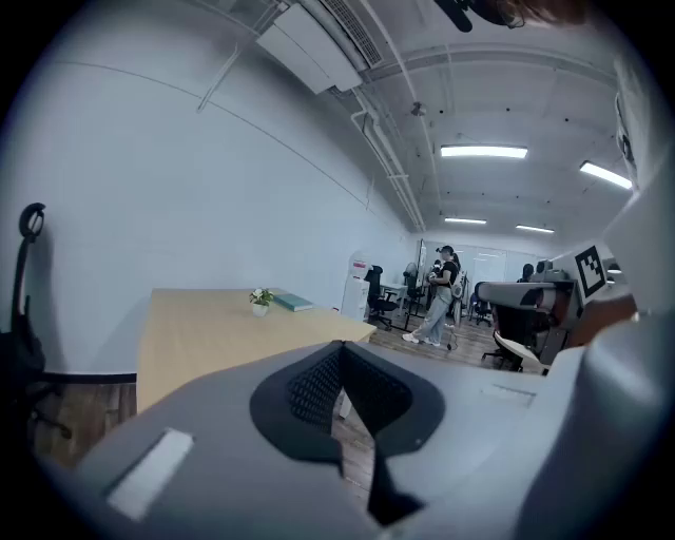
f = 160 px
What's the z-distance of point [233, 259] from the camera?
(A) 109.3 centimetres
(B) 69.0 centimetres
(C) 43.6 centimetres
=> A
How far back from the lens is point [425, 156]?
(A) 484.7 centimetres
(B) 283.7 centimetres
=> B
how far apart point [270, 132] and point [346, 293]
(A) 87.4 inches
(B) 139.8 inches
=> A
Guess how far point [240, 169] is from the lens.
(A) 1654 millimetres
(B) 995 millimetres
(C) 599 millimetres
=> B
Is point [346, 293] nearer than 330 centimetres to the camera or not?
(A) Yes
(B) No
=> A
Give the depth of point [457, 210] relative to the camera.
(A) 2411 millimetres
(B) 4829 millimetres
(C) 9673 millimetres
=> B
